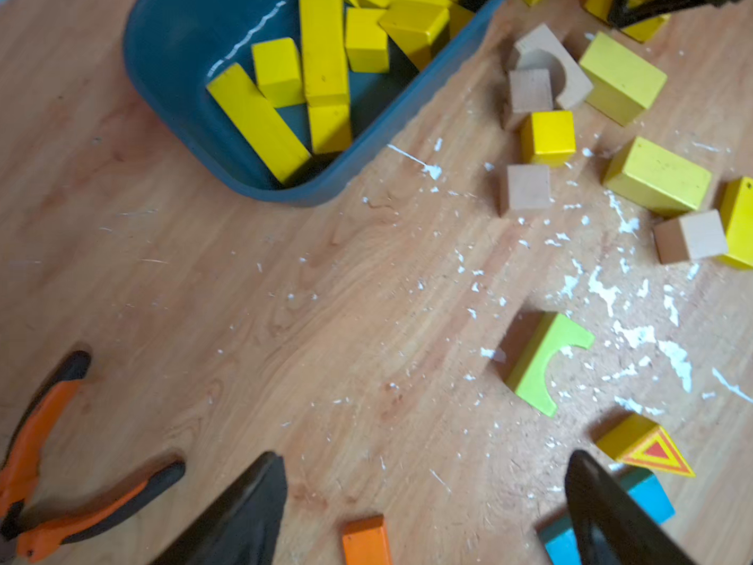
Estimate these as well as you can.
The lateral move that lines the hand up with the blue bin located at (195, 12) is 157mm to the left.
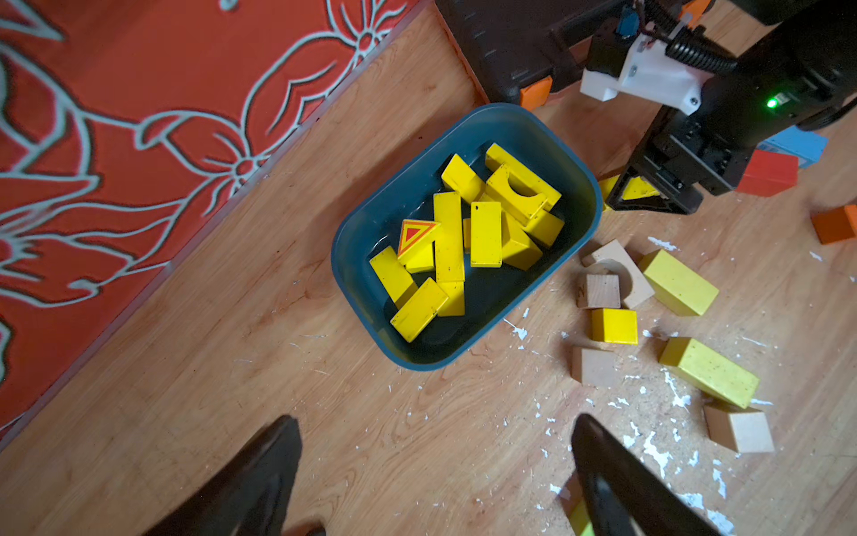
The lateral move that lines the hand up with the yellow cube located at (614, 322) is 170mm to the right.
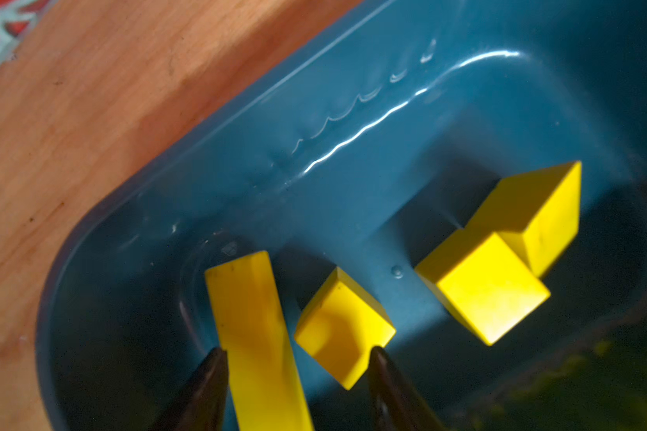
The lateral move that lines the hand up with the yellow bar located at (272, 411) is 10mm to the left.
